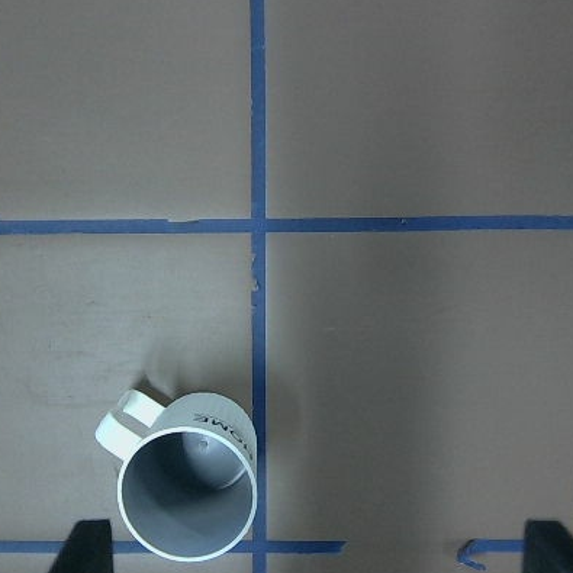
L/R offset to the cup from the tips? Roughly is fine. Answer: 66 mm left
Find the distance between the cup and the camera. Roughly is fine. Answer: 493 mm
